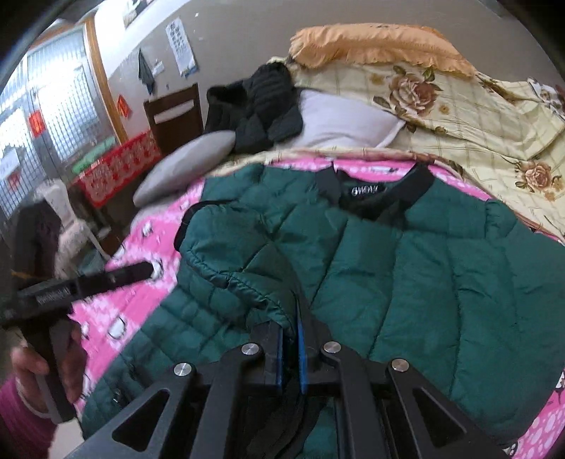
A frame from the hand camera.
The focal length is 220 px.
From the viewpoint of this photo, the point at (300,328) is 8.9 centimeters away.
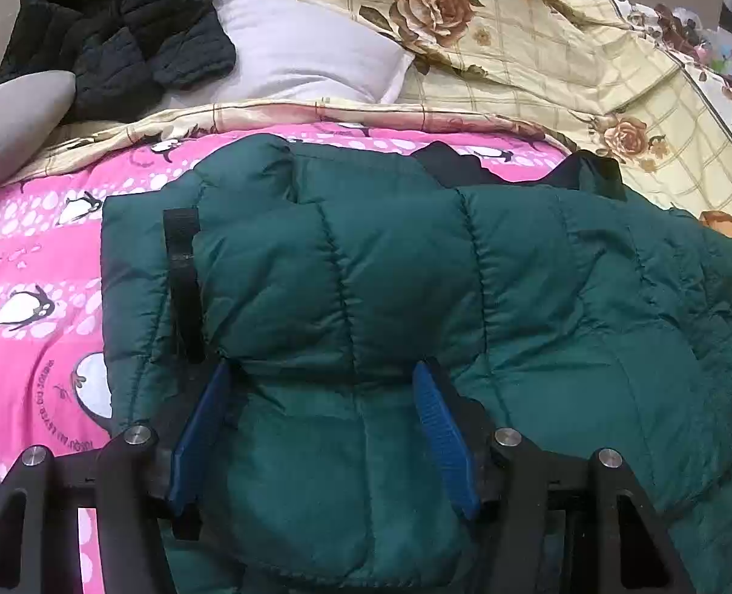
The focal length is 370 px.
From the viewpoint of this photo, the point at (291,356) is 10.8 centimeters away.
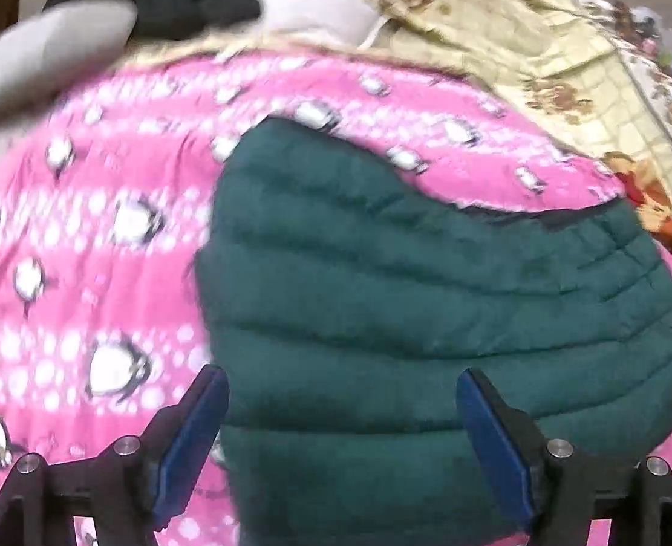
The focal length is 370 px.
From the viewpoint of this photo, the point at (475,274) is 21.9 centimeters away.
